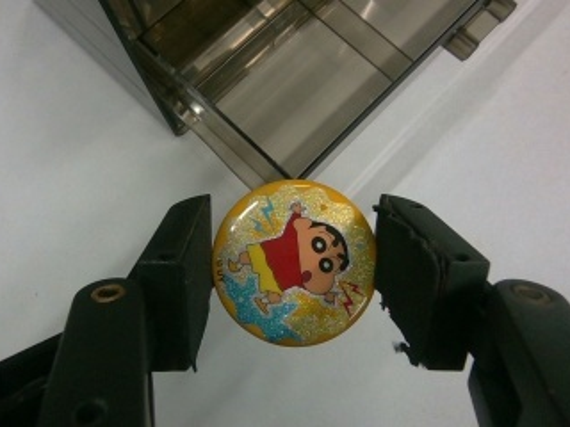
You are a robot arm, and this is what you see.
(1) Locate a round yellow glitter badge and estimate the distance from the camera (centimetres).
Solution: (291,262), 9 centimeters
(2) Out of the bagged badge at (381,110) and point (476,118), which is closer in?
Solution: no bagged badge in this image
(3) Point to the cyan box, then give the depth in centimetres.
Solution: no cyan box visible
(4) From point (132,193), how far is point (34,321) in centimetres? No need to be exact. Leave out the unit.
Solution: 8
